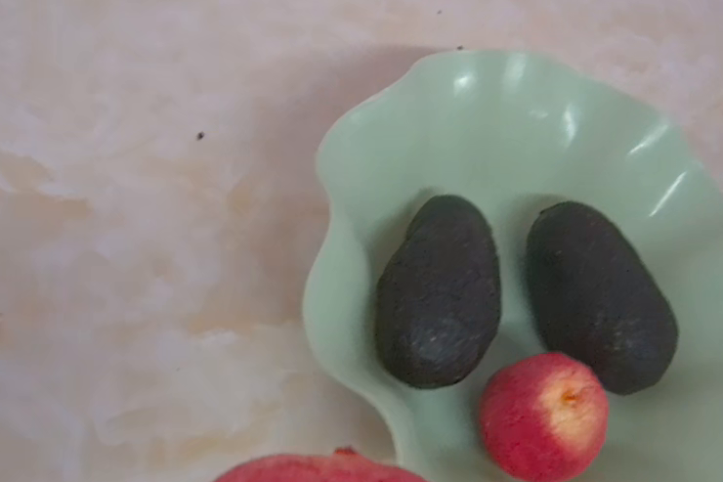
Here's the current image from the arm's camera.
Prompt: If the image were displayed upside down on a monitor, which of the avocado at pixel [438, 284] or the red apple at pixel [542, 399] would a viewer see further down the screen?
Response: the avocado

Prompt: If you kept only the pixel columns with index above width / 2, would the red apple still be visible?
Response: yes

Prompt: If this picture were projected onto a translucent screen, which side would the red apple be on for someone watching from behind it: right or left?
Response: left

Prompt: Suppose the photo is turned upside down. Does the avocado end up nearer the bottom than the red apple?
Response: yes

